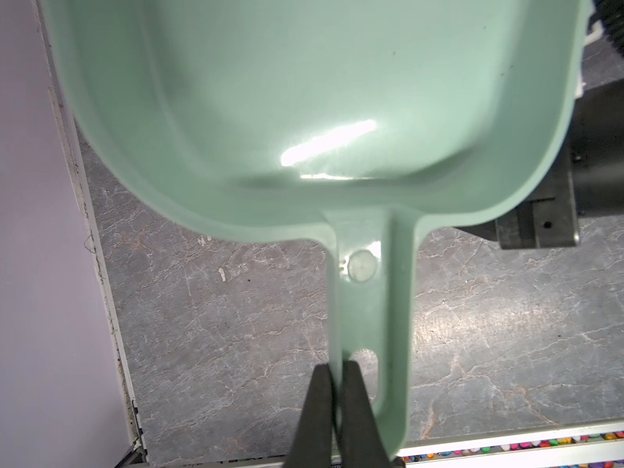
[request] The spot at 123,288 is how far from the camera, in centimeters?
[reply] Somewhere near 38.0 cm.
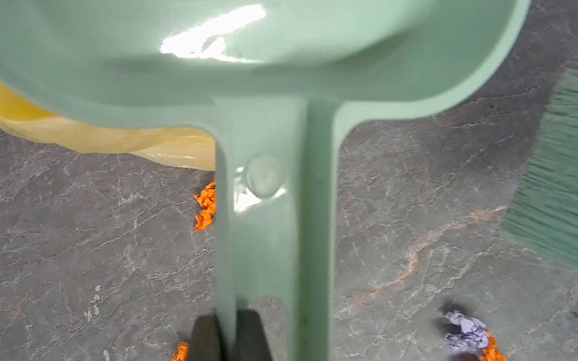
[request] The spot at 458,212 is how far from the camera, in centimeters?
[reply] Somewhere near 41.4 cm.
